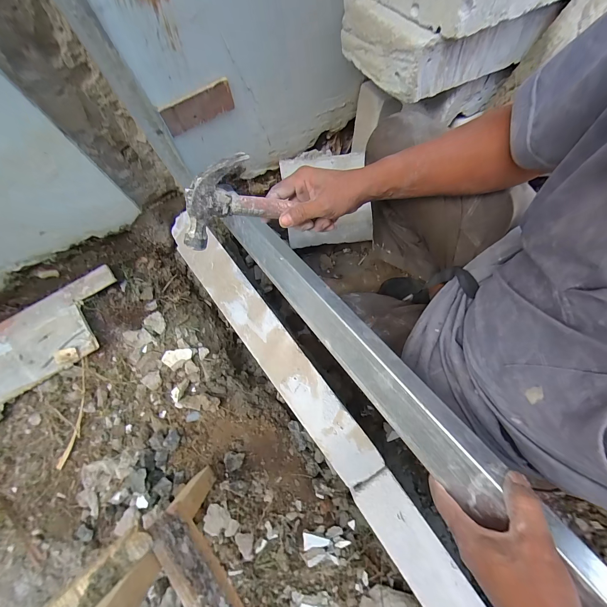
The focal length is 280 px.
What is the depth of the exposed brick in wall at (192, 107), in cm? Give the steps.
Endpoints: (165, 124), (231, 92)
Actual size ≈ 12.1 cm
Size in the image = √((231 − 165)² + (124 − 92)²) = 73 px
Depth = focal length × actual size ÷ size in the image = 280 × 12.1 ÷ 73 = 46.4 cm
